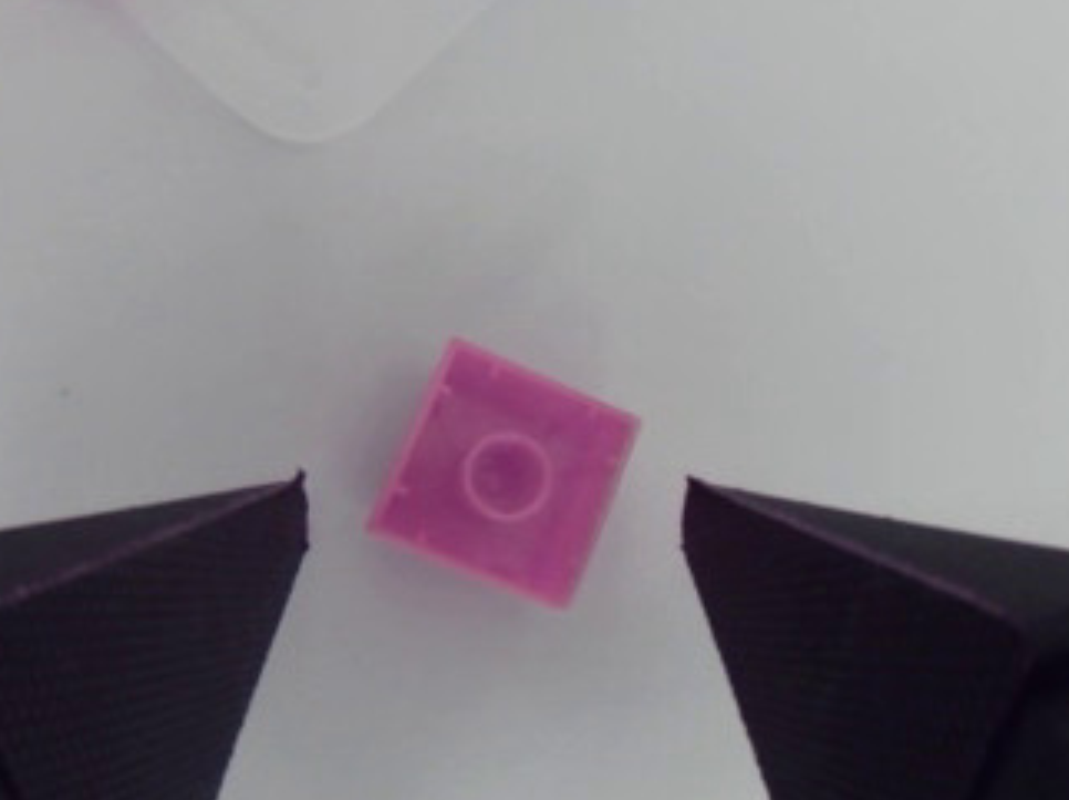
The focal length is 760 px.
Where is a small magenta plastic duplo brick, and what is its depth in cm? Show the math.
Location: (516, 453)
Endpoints: (409, 433), (605, 515)
Span in pixels = √((605 − 409)² + (515 − 433)²) = 212 px
Real span ≈ 3.1 cm
Distance from the camera = focal length × real span / span in pixels = 760 × 3.1 / 212 = 11.1 cm
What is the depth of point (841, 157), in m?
0.159
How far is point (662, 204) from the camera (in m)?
0.147
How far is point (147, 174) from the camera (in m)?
0.133
